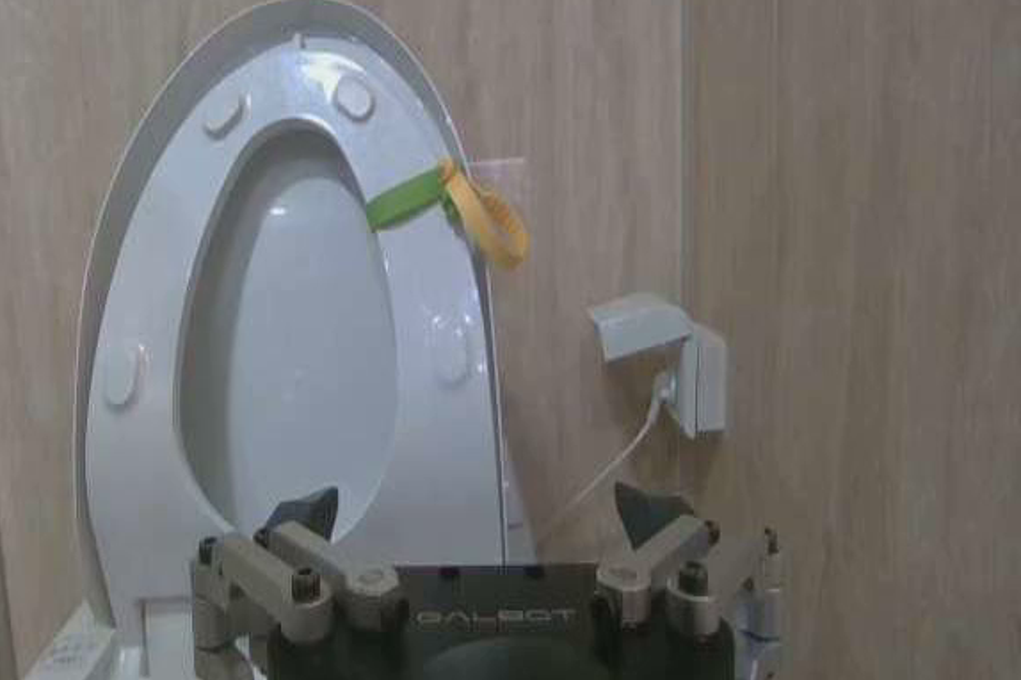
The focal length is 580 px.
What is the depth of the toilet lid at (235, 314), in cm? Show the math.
True size ≈ 36.6 cm
Endpoints: (80, 326), (485, 296)
Apparent size = √((485 - 80)² + (326 - 296)²) = 406 px
Depth = focal length × true size / apparent size = 580 × 36.6 / 406 = 52.3 cm
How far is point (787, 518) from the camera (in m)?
0.643
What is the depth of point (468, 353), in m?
0.477
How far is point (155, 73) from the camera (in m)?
0.813
